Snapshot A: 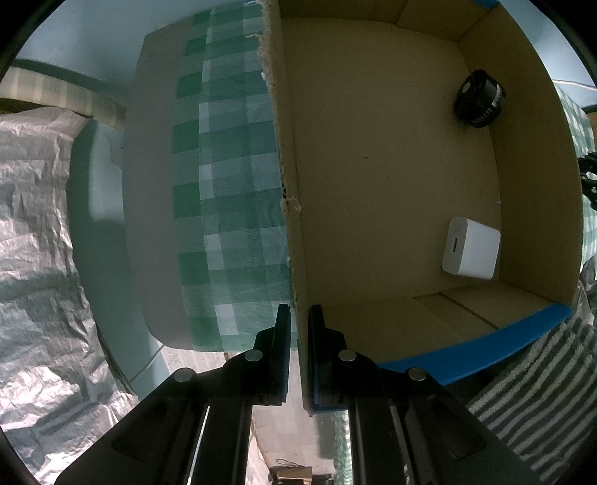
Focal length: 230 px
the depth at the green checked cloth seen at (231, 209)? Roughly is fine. about 7 inches
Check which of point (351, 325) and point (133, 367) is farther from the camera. point (133, 367)
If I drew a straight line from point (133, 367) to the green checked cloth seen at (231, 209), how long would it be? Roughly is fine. about 14 inches
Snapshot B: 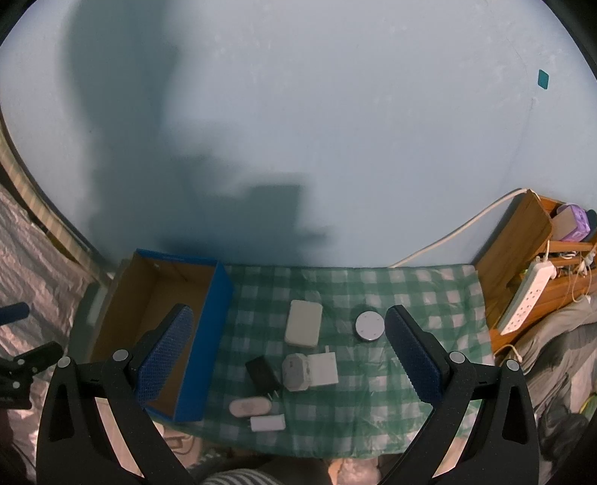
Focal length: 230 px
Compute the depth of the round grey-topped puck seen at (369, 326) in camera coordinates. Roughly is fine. about 16 inches
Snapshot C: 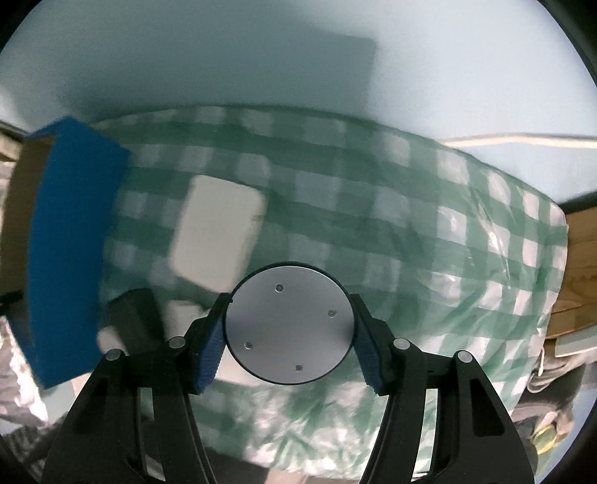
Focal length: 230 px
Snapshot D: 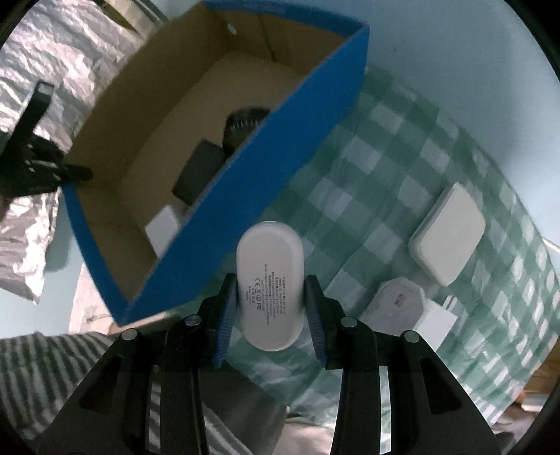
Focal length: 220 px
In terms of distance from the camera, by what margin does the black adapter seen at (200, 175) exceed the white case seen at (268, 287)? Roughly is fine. about 3 inches
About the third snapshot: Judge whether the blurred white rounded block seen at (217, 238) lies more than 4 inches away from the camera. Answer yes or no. yes
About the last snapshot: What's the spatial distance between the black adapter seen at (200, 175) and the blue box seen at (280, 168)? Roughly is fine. about 3 inches
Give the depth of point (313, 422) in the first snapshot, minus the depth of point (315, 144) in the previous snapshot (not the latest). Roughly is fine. 35 inches
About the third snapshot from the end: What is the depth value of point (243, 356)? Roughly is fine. about 16 inches
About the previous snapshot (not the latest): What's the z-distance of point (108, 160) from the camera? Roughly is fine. about 8 inches
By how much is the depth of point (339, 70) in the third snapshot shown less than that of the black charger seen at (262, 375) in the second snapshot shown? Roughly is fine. 8 inches
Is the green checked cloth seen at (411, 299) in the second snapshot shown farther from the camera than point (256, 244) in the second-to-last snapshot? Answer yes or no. yes
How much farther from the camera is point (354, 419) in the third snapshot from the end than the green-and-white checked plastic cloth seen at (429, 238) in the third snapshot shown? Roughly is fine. 5 inches
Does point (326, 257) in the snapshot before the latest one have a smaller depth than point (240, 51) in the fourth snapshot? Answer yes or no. yes
